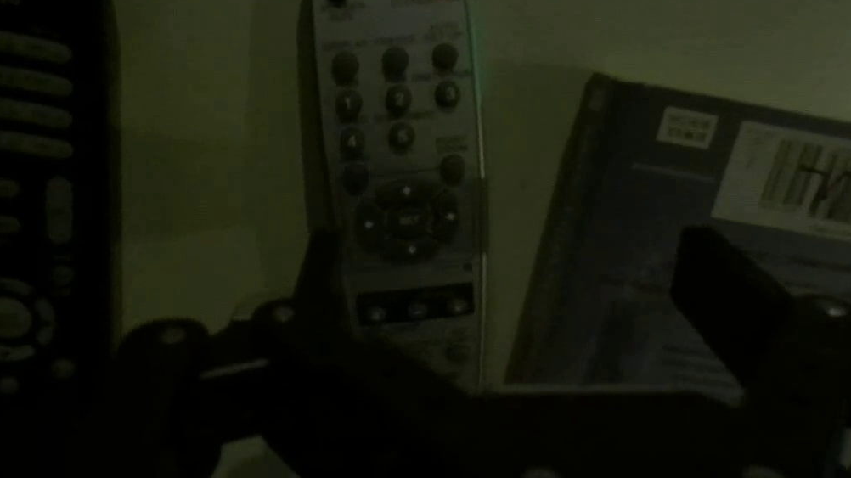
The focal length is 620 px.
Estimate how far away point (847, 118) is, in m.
0.194
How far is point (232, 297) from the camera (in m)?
0.187
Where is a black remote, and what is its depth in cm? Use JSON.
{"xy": [9, 190], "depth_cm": 15.9}
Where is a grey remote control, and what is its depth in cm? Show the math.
Pixel: (404, 160)
Endpoints: (326, 169), (483, 153)
Apparent span = √((483 - 326)² + (169 - 153)²) = 158 px
Actual span ≈ 4.3 cm
Depth = focal length · actual span / apparent span = 620 · 4.3 / 158 = 16.9 cm
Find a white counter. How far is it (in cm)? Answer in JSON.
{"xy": [212, 121], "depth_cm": 17.4}
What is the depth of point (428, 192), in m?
0.168
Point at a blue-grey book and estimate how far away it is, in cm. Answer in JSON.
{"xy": [662, 197], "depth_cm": 16.9}
